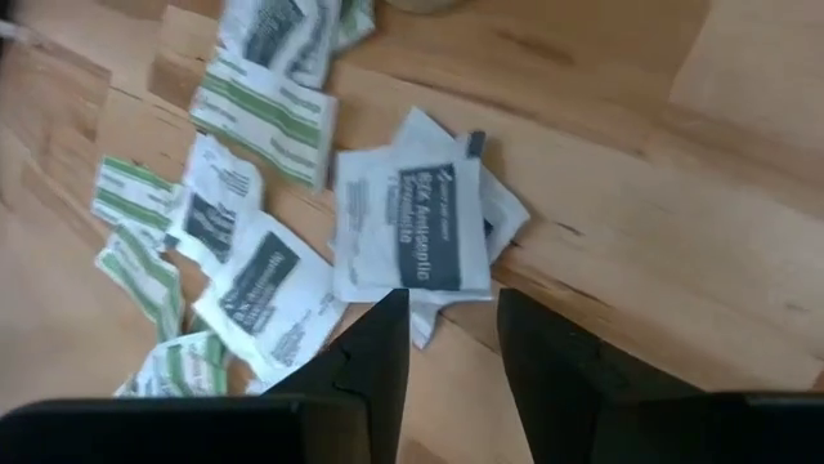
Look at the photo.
(1) Where do I need to move, side to side and up and down, to be pointing at the white wipe packet near [267, 304] (mm)?
Solution: left: 70 mm and down: 27 mm
(2) The distance from the gripper fingertips to the thin white packet near [126, 259] is what (mm)?
Solution: about 200 mm
(3) How far forward of the tool tip is the white wipe packet near [267, 304], along the tool axis (mm)?
Solution: about 46 mm
